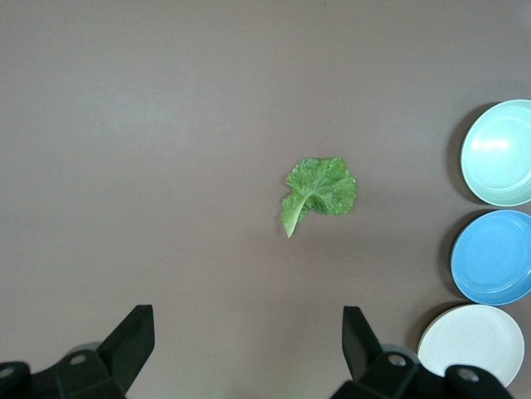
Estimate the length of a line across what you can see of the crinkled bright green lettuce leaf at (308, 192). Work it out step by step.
Real size ≈ 14.1 cm
Opposite edges: (282, 203), (351, 175)
Size in pixels = sqrt((351 - 282)^2 + (203 - 175)^2) = 74 px
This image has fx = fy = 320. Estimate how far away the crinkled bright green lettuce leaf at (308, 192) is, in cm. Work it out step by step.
Distance = focal length * real size / size in pixels = 320 * 14.1 / 74 = 61.0 cm
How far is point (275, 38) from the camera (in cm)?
57.4
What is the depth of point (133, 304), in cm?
64.1
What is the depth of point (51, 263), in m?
0.619
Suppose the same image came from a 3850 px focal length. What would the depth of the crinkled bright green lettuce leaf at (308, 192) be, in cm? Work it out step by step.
Distance = focal length * real size / size in pixels = 3850 * 14.1 / 74 = 733.6 cm
